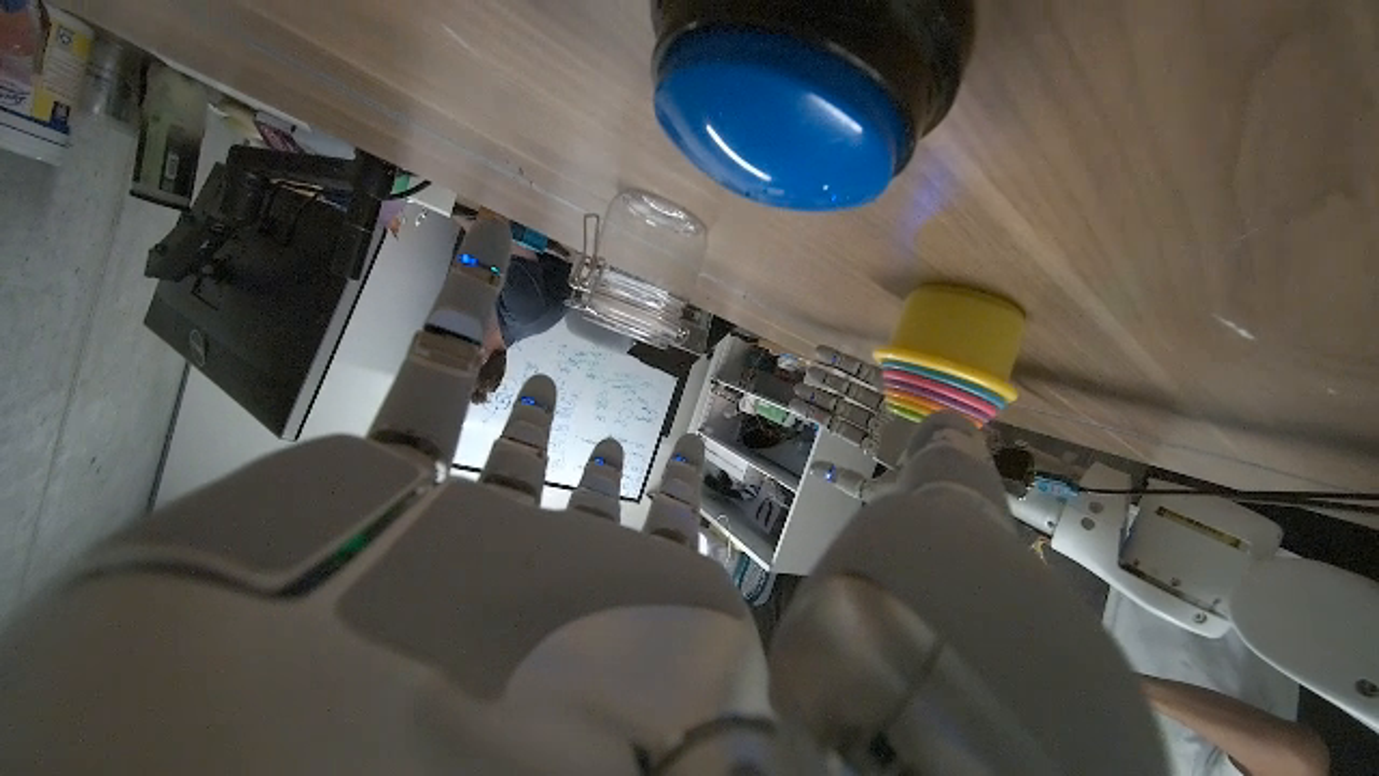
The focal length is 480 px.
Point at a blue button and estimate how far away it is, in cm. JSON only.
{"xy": [778, 115], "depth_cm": 12.1}
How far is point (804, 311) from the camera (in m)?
0.519
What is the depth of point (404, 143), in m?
0.457
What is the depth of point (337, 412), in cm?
214.8
